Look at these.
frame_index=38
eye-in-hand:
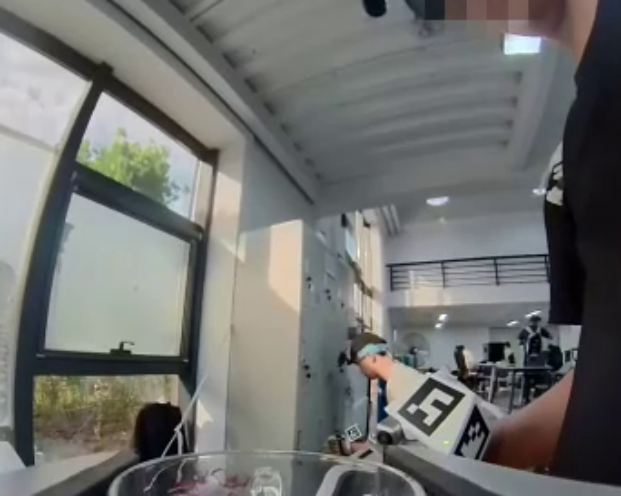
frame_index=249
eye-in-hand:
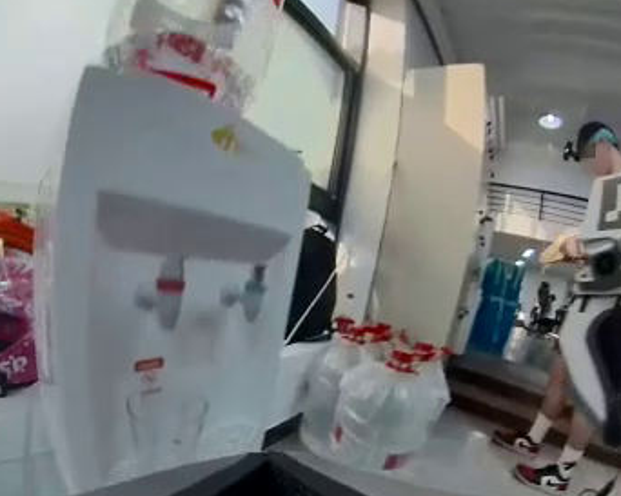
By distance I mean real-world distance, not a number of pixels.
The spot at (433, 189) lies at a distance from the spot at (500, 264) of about 2.00 metres.
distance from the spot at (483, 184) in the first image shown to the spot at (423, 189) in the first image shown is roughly 0.52 metres
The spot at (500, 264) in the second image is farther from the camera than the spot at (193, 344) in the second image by 2.38 metres.
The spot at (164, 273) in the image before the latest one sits 1.40 metres from the camera.
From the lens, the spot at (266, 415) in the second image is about 0.39 metres away.
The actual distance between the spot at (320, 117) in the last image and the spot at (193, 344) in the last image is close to 1.38 metres.
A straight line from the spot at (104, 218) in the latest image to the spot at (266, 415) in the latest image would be 0.37 metres long.
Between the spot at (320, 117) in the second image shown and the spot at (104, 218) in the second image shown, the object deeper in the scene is the spot at (320, 117) in the second image shown.
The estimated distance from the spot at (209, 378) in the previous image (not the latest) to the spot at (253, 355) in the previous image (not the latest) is 0.32 metres.
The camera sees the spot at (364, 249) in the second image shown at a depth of 1.43 metres.
